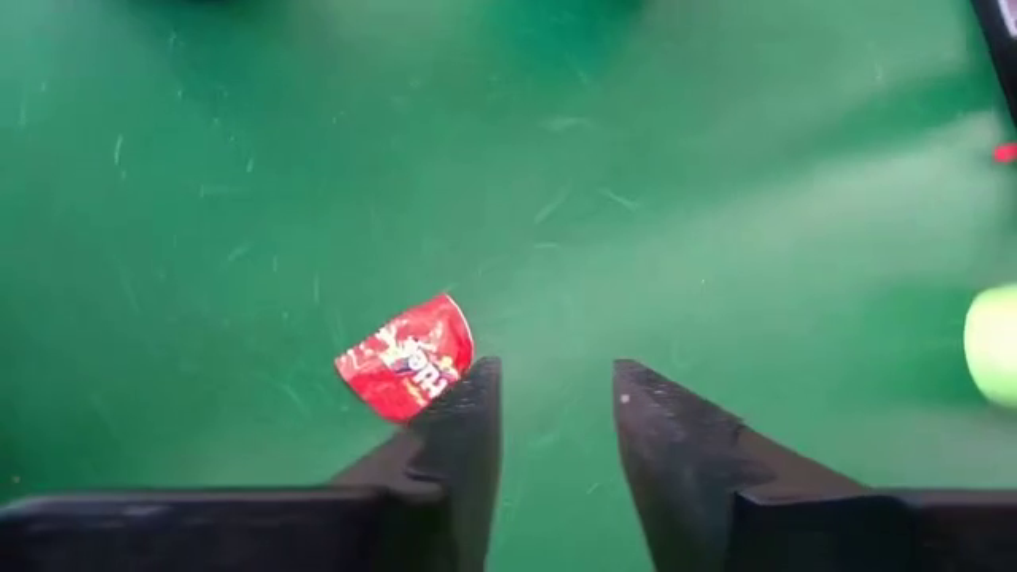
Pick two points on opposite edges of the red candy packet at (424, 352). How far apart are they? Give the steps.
Physical size: about 7.1 cm
Endpoints: (361, 396), (466, 324)
Size in pixels = sqrt((466 - 361)^2 + (396 - 324)^2) = 127 px
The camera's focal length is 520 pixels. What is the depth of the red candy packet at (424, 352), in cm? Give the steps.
Distance = focal length * physical size / size in pixels = 520 * 7.1 / 127 = 29.1 cm
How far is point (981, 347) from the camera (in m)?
0.456
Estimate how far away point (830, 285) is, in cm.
42.5
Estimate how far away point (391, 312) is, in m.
0.293
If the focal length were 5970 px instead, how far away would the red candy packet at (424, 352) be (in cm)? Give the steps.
Distance = focal length * physical size / size in pixels = 5970 * 7.1 / 127 = 333.8 cm
